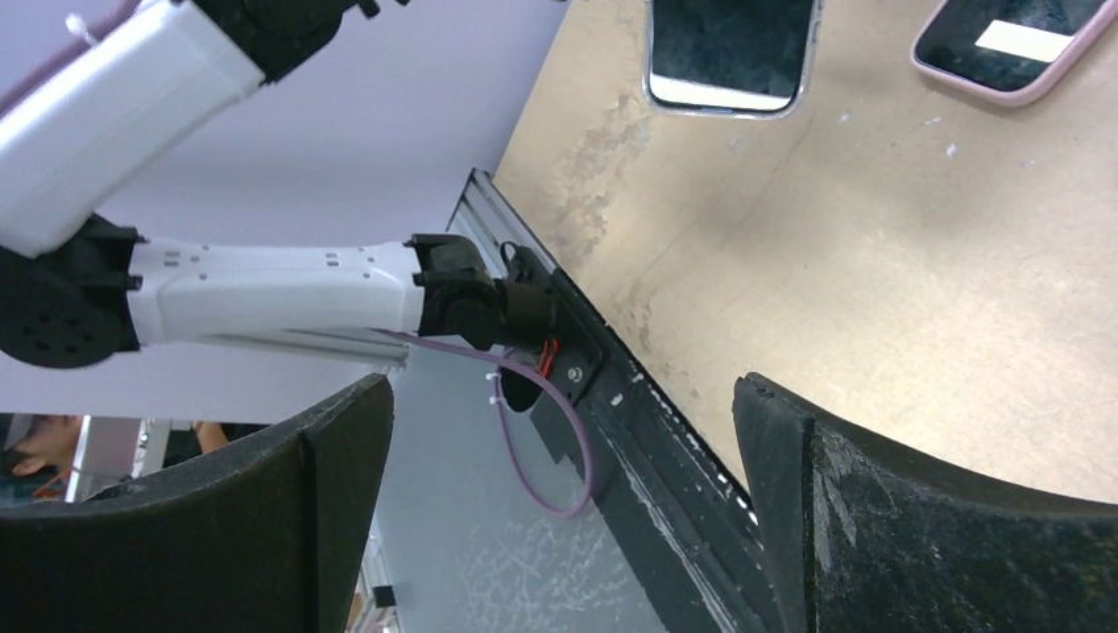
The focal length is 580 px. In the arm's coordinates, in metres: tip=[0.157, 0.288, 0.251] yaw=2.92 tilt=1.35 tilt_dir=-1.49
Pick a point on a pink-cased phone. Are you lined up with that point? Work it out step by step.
Pink-cased phone: at (1034, 91)
Where the gripper would land if it went straight down: (947, 440)
Gap right in the picture ≈ 0.072 m
Gap up in the picture ≈ 0.156 m
Picture right, in the arm's axes = (cos(yaw), sin(yaw)) = (cos(2.92), sin(2.92)) = (-0.976, 0.220)
Picture up, in the arm's axes = (-sin(yaw), cos(yaw)) = (-0.220, -0.976)
Move = gap right * picture right + gap up * picture up = 0.072 * (-0.976, 0.220) + 0.156 * (-0.220, -0.976) = (-0.105, -0.136) m
New position = tip + move = (0.157, 0.288) + (-0.105, -0.136) = (0.052, 0.152) m
Length of the move = sqrt((-0.105)^2 + (-0.136)^2) = 0.172 m
Lined up (within 0.02 m)? 0.172 >= 0.02, so no
